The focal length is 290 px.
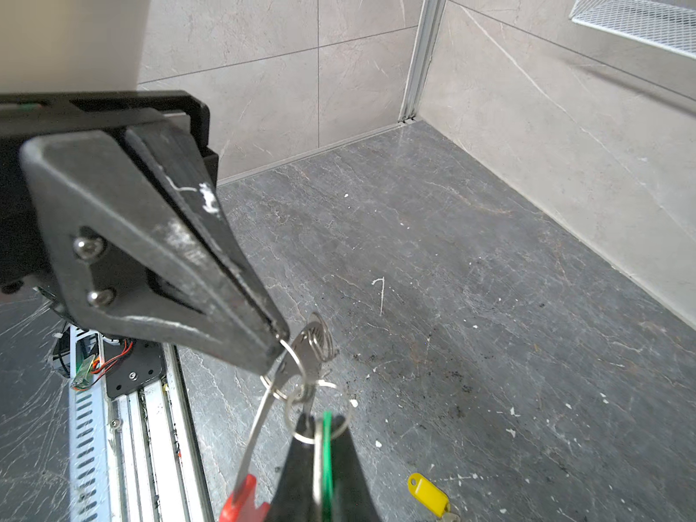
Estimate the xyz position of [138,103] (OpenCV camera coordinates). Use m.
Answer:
(-0.081, -0.056, 0.106)

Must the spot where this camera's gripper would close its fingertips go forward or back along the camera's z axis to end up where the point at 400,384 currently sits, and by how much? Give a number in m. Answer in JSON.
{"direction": "forward", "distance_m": 0.312}

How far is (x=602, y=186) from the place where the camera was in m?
0.552

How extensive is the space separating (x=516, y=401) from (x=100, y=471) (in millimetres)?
520

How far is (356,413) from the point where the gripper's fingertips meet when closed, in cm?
31.7

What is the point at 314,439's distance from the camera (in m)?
0.078

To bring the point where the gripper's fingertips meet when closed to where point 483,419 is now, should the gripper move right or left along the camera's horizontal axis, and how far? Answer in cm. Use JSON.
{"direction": "right", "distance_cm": 18.0}

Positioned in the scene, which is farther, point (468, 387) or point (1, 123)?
point (468, 387)

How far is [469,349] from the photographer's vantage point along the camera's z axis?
1.452 ft

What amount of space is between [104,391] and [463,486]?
46.0 cm

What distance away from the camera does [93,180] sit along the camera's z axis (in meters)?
0.071

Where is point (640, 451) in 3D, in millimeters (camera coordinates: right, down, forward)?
(352, 216, 387)

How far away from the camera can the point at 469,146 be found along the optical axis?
2.419ft

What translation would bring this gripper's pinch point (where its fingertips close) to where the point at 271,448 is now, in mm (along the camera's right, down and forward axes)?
(-85, 162, 255)

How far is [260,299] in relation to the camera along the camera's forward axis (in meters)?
0.089

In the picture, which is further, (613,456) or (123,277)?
(613,456)

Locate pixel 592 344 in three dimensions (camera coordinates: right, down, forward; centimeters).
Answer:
(35.7, 11.6, 46.3)

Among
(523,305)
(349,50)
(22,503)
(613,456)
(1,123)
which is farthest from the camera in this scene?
(349,50)

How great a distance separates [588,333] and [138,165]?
58.9cm

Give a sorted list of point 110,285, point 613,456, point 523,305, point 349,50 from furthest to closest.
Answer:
1. point 349,50
2. point 523,305
3. point 613,456
4. point 110,285

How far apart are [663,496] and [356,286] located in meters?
0.422

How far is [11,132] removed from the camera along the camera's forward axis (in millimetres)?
66

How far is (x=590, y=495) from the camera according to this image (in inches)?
14.00

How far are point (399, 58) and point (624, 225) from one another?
1.895ft

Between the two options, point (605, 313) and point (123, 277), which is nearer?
point (123, 277)

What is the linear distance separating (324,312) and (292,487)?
397mm

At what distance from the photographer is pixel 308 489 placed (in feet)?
0.207
